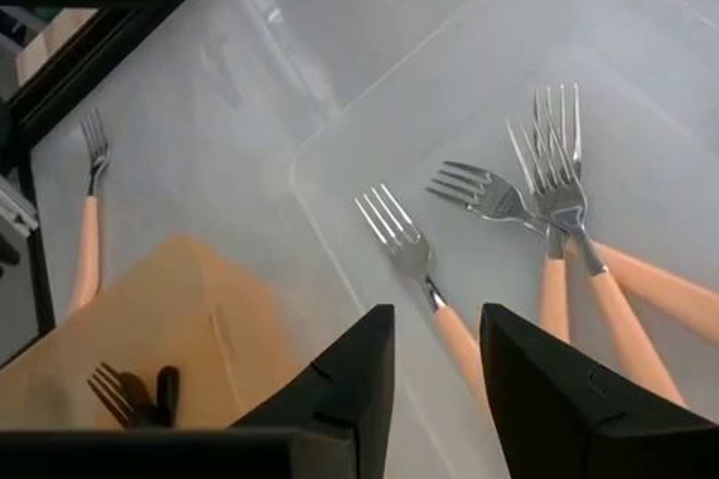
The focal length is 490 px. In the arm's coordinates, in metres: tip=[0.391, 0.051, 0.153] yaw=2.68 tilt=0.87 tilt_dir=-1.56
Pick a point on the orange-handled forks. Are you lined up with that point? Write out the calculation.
Orange-handled forks: pixel (584, 241)
Spot straight below the gripper: (573, 392)
Offset right in the picture ≈ 0.016 m
Offset up in the picture ≈ 0.071 m
Picture right, in the arm's axes = (cos(yaw), sin(yaw)) = (cos(2.68), sin(2.68)) = (-0.895, 0.445)
Picture up, in the arm's axes = (-sin(yaw), cos(yaw)) = (-0.445, -0.895)
Move = offset right × picture right + offset up × picture up = 0.016 × (-0.895, 0.445) + 0.071 × (-0.445, -0.895) = (-0.046, -0.056) m
Target = tip + move = (0.391, 0.051) + (-0.046, -0.056) = (0.345, -0.005) m
Distance to move = √((-0.046)² + (-0.056)²) = 0.072 m
Lined up (within 0.02 m)? 0.072 ≥ 0.02, so no
